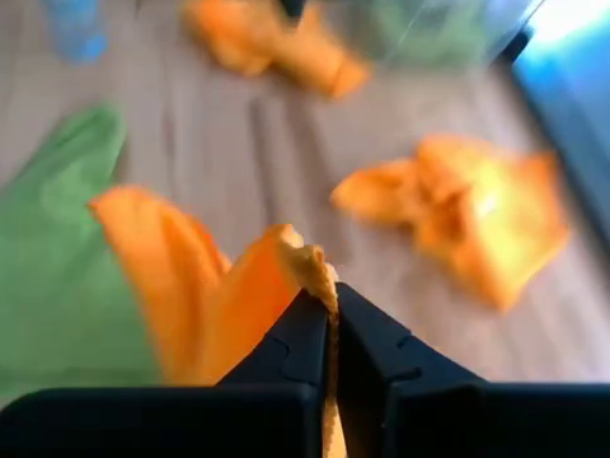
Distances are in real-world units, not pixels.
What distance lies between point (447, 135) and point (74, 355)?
50.6cm

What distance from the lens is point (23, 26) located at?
499 mm

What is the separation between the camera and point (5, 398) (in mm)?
316

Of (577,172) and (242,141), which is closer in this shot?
(242,141)

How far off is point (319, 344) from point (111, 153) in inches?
15.78

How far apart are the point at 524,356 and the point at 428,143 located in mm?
271

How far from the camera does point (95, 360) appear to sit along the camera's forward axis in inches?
12.97

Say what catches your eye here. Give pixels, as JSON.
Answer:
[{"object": "orange towel", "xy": [310, 270]}]

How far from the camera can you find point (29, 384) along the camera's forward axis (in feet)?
1.05

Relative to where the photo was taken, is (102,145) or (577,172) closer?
(102,145)

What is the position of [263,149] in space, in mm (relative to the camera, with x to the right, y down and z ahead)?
(-49, -95, 490)

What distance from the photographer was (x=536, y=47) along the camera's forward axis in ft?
2.29

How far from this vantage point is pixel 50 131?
0.44 metres

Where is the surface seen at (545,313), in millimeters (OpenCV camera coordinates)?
(270, 95, 469)

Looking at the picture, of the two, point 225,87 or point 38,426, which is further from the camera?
point 225,87

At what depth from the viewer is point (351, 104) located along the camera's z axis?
55.3 centimetres

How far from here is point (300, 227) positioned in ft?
1.49

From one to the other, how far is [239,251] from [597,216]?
458mm
